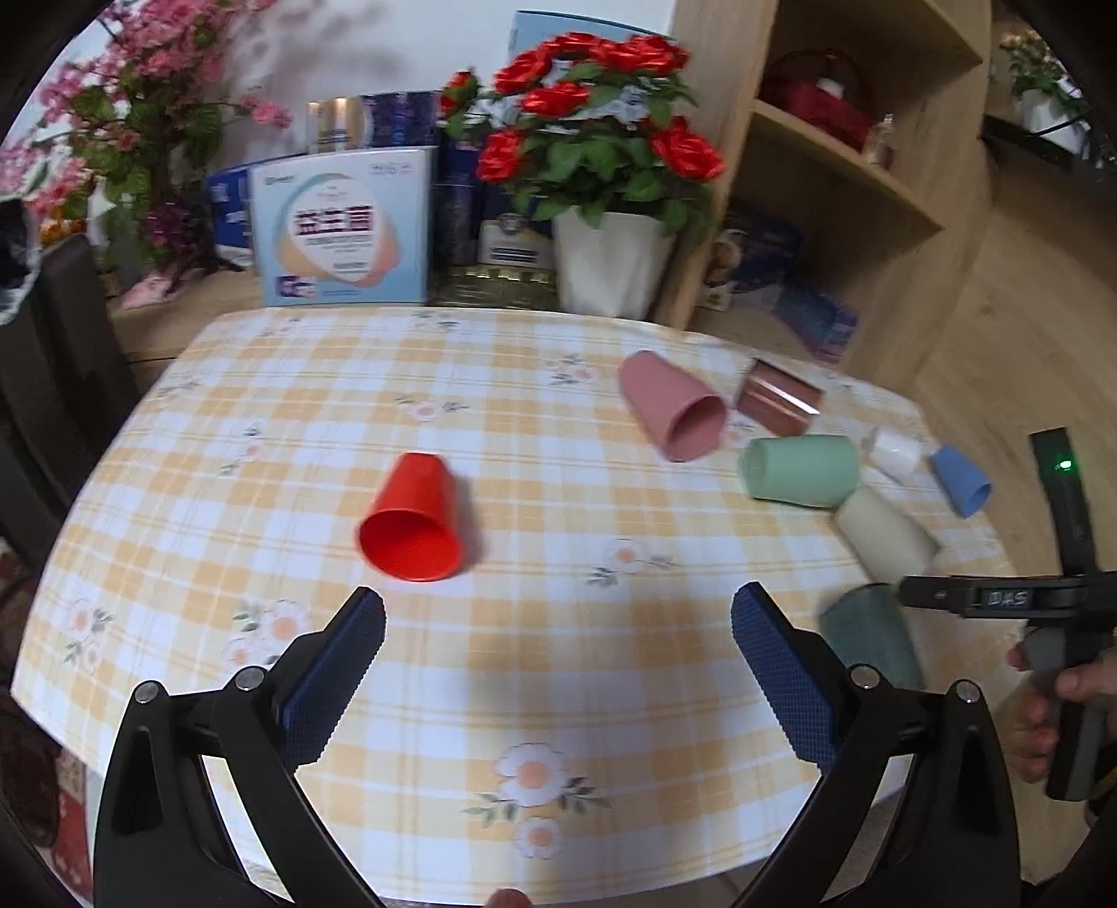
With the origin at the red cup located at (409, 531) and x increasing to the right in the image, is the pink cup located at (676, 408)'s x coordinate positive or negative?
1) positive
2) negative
1
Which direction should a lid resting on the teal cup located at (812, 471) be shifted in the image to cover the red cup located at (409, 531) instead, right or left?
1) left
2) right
1
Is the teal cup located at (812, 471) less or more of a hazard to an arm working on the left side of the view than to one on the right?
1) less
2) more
1
